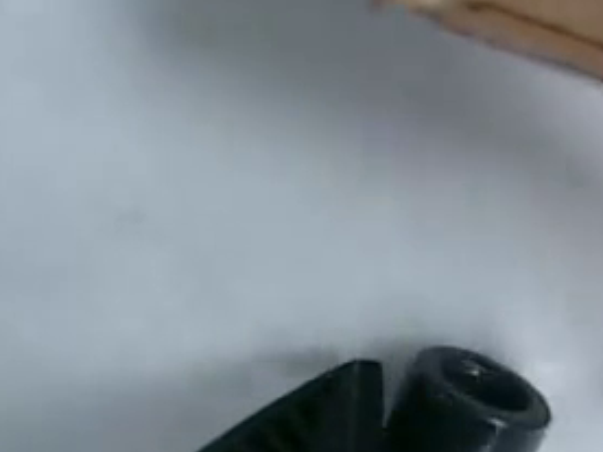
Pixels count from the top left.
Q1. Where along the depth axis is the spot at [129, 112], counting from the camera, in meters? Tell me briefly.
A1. From the viewpoint of this photo, the spot at [129, 112] is 0.120 m away.

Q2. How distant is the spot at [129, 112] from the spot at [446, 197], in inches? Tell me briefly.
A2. Measured in 3D, the distance from the spot at [446, 197] to the spot at [129, 112] is 1.5 in.

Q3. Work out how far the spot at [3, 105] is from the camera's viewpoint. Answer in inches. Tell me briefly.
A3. Relative to the camera, the spot at [3, 105] sits at a depth of 4.8 in.

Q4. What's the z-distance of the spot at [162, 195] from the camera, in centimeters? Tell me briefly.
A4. Measured from the camera, the spot at [162, 195] is 12.2 cm away.

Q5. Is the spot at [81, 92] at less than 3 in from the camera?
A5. nope

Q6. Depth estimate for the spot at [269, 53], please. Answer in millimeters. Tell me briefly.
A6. The camera sees the spot at [269, 53] at a depth of 115 mm.

